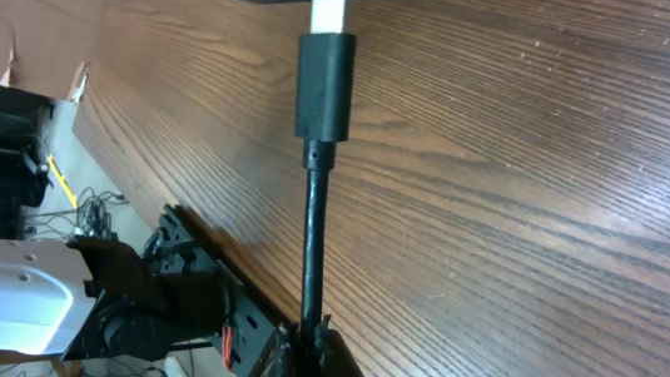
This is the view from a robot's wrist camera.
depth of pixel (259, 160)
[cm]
Close to 41.8 centimeters.
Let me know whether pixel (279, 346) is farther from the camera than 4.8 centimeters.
Yes.
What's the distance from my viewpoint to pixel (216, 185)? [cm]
Roughly 45.9 centimeters.
